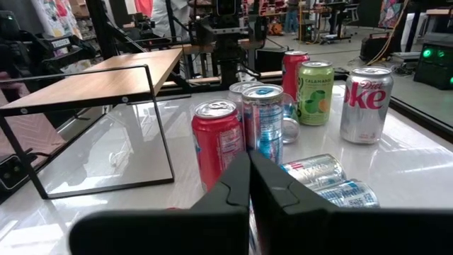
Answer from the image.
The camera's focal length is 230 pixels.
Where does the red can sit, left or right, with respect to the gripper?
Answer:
left
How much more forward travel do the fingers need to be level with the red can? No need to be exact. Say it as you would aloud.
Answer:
fifteen centimetres
